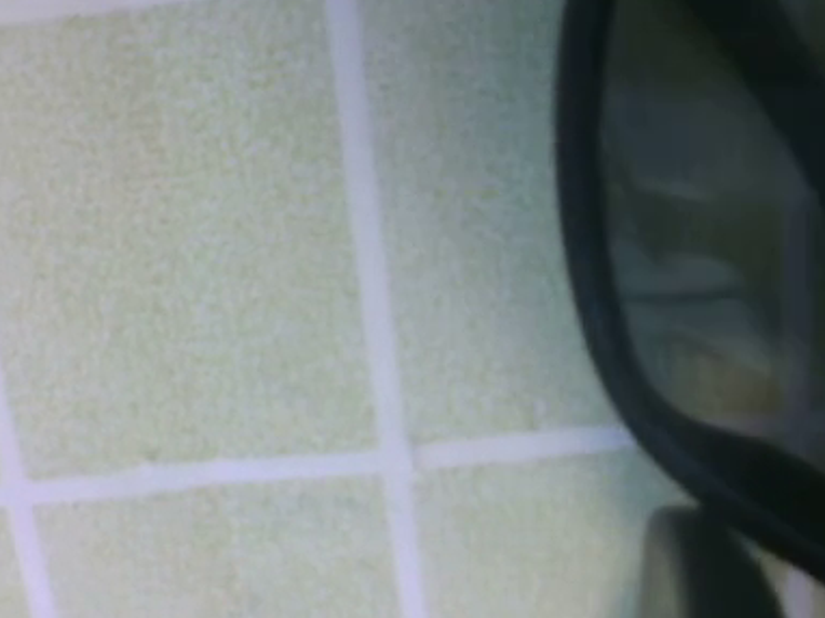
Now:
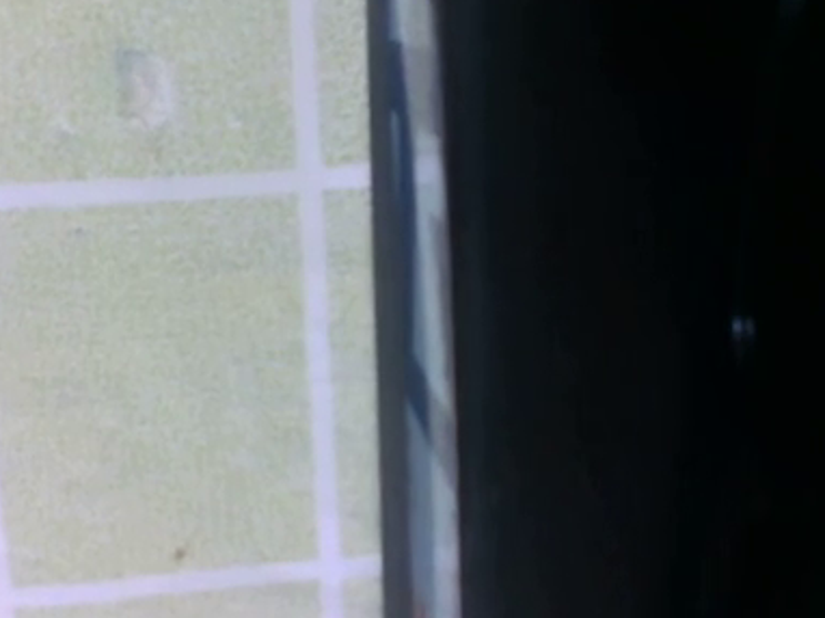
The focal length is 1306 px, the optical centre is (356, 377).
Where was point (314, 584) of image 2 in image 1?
out of view
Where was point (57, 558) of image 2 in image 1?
out of view
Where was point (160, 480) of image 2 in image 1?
out of view
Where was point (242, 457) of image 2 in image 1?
out of view
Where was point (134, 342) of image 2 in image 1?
out of view
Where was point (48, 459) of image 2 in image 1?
out of view
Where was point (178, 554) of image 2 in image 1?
out of view
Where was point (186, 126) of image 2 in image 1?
out of view
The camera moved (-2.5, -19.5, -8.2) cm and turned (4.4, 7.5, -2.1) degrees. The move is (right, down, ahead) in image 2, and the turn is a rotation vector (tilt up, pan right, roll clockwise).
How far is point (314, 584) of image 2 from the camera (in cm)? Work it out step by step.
Match in image 1: out of view, so can't triangulate
Depth by eye ≈ 16.7 cm
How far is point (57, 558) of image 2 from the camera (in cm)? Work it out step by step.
Match in image 1: out of view, so can't triangulate
Depth by eye ≈ 16.3 cm
